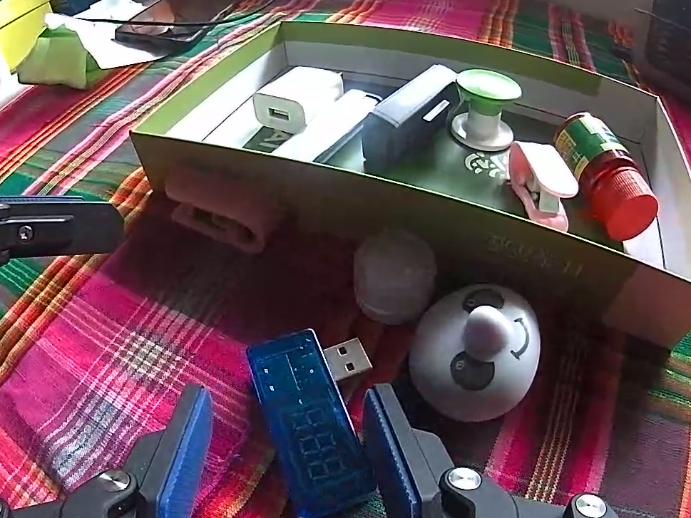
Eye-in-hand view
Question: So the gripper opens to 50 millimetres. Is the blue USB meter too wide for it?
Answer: no

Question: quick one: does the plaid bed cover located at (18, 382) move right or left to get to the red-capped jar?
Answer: right

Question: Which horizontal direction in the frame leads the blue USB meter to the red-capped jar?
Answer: right

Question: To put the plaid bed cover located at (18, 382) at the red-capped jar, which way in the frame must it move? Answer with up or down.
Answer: up

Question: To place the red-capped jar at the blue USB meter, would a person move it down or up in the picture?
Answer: down

